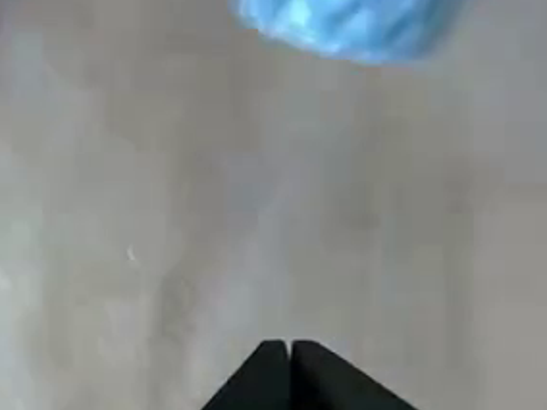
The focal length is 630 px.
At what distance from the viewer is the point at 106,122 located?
28.7 cm

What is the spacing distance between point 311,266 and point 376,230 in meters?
0.037

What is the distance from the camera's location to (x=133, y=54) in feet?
0.996

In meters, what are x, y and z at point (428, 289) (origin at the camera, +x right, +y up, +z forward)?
(0.070, -0.039, 0.286)

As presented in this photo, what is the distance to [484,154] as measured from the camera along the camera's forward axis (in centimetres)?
31.7

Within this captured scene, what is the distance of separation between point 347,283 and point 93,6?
182 mm

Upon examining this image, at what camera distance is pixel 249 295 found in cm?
26.9

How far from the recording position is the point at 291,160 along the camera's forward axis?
11.70 inches

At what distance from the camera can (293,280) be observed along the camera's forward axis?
0.905ft

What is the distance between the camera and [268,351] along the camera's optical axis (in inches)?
3.78

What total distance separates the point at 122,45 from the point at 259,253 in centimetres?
12.2

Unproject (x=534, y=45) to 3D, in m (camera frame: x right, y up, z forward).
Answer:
(0.138, 0.084, 0.348)

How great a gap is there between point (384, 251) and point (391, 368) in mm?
53

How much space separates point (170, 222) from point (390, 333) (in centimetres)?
10.9

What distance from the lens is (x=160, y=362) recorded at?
252 millimetres

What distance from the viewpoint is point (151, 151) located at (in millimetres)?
286

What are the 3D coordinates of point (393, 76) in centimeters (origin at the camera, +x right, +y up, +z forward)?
(6.0, 6.4, 32.5)

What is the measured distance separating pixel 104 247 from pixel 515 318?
0.187 meters
